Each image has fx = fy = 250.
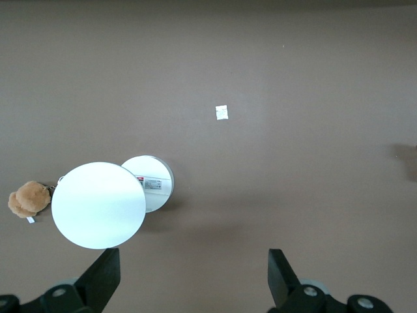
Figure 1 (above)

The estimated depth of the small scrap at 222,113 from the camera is 54.3cm.
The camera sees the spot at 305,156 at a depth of 55.2cm.
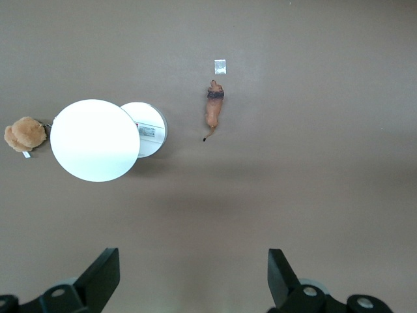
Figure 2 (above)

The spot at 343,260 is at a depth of 64.8cm.
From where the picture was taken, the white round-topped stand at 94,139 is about 35.0cm away.
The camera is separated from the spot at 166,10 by 51.7cm.
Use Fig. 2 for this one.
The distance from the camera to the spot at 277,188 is 60.3cm.
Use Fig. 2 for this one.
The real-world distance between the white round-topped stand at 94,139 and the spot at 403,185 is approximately 69.3cm.
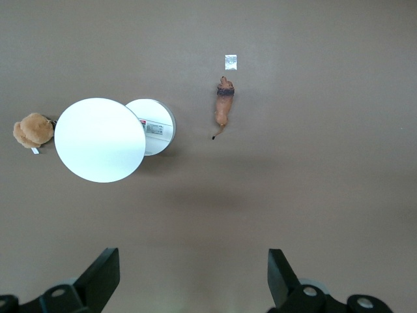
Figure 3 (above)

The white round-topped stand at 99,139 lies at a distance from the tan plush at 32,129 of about 28.0cm.
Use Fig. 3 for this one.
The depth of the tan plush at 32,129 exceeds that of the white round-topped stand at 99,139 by 17.4cm.
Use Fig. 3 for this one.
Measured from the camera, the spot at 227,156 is 56.6cm away.
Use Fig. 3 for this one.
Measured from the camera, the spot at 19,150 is 56.6cm away.
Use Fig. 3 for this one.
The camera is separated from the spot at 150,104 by 50.9cm.
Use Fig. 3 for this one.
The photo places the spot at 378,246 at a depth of 61.2cm.
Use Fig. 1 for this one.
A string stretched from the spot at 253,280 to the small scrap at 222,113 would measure 37.8cm.
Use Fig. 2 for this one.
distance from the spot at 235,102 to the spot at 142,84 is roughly 20.5cm
